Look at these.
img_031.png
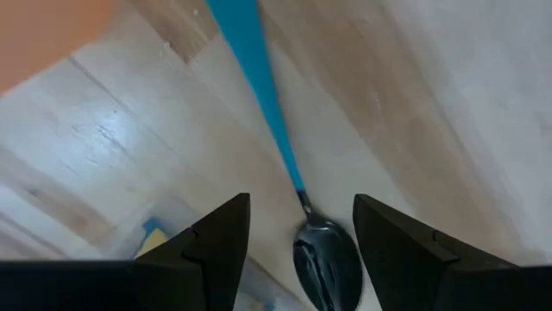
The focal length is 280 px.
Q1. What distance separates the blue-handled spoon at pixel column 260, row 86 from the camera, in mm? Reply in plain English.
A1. Roughly 129 mm.

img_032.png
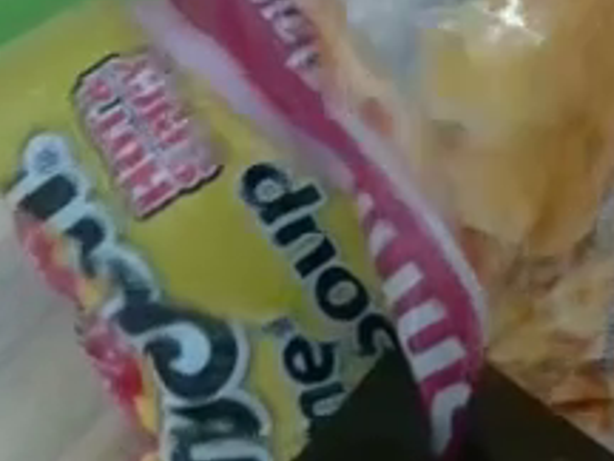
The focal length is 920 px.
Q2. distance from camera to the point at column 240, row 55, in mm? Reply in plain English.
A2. It's 108 mm away.

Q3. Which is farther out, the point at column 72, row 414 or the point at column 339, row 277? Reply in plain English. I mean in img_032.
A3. The point at column 72, row 414.

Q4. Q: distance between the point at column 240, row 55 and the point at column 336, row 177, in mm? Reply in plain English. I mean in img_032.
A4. I'd say 19 mm.

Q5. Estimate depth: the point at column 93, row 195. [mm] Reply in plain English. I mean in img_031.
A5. Close to 195 mm.

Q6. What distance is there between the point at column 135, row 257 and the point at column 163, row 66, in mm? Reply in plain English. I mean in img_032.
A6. Around 23 mm.

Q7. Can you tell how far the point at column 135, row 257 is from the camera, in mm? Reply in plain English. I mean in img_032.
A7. The point at column 135, row 257 sits about 108 mm away.

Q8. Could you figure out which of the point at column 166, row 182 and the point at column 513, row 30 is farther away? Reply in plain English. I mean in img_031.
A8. That would be the point at column 166, row 182.

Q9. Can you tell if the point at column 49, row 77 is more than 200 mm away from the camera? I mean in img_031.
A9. no

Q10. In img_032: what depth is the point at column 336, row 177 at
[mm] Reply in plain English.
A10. It's 103 mm away.

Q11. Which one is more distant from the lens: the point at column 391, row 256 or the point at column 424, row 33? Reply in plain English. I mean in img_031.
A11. The point at column 424, row 33, I'd say.

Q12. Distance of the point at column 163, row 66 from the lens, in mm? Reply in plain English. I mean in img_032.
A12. Looks like 111 mm.

